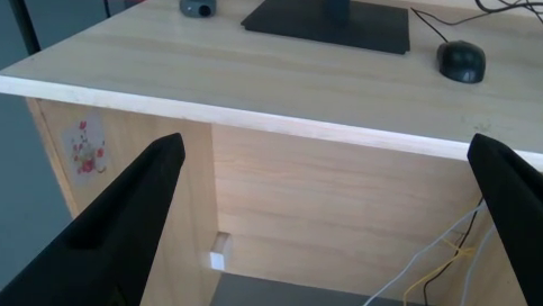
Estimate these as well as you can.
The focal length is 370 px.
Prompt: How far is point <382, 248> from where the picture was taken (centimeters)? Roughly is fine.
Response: ~102 cm

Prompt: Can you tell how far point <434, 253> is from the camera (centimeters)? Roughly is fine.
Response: ~98 cm

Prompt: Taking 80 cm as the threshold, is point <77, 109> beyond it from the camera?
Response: No

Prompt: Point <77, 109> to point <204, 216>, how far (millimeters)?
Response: ~553 mm

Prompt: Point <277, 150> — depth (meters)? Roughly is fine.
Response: ~0.90 m

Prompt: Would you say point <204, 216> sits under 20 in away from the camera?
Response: No

